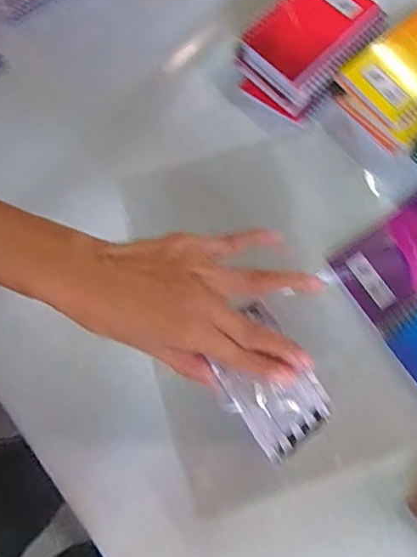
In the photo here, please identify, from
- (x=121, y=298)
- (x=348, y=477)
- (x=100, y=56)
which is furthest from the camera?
(x=100, y=56)

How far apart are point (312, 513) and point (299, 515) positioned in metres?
0.011

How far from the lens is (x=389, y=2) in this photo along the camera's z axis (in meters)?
0.547

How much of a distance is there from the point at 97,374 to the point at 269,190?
0.246 m

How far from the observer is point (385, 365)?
49.2cm

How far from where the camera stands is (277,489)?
1.595ft

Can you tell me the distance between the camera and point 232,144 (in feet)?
1.804

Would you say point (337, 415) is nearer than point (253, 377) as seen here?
No

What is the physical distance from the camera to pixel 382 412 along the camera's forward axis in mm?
484

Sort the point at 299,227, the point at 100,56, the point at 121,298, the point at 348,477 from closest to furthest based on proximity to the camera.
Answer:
the point at 121,298
the point at 348,477
the point at 299,227
the point at 100,56

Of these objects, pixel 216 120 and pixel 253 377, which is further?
pixel 216 120

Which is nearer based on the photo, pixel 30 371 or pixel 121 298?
pixel 121 298

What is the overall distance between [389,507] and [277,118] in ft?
1.253

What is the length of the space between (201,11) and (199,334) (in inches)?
17.81

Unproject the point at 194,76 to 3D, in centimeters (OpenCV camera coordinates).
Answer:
(-1.6, -22.3, 56.1)

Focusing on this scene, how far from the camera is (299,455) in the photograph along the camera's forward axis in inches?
19.25

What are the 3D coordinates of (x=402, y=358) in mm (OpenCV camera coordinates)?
(183, 74, 492)

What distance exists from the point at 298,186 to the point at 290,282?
219 millimetres

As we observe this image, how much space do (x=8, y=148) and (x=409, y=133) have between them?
0.429 metres

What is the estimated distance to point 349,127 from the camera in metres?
0.517

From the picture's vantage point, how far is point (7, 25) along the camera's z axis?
0.597 m

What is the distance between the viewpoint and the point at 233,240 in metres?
0.360

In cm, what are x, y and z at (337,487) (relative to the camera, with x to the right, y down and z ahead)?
(11.5, 17.9, 47.8)
